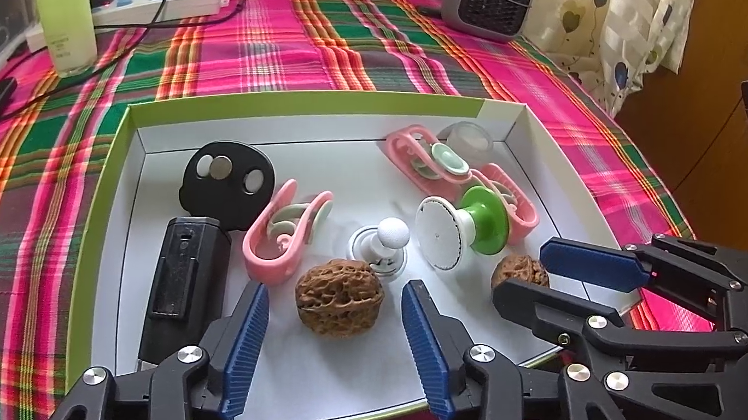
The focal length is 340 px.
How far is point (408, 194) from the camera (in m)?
0.176
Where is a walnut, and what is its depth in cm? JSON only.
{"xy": [339, 300], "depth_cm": 11.1}
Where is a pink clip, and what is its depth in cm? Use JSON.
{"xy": [279, 239], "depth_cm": 13.1}
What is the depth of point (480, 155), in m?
0.181
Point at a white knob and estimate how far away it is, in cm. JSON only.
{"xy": [386, 239], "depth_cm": 12.1}
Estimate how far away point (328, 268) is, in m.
0.114
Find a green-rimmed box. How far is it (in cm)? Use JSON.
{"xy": [279, 100], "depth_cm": 16.4}
